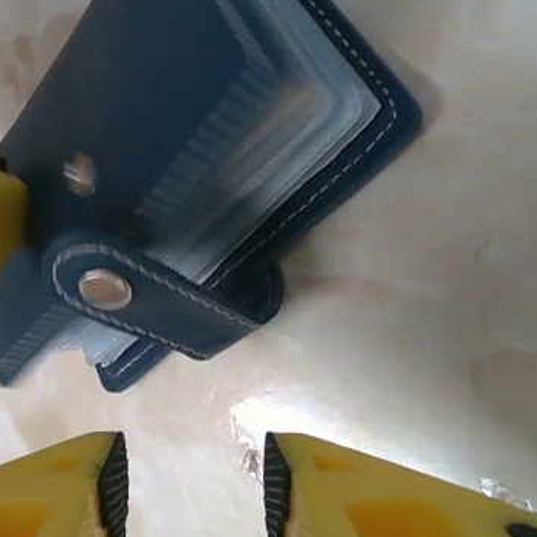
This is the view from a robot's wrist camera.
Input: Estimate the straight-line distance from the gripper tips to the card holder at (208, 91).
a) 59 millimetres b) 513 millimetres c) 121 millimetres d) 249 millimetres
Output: a
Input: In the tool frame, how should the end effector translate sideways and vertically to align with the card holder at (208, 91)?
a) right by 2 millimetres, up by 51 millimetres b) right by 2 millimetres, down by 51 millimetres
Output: a
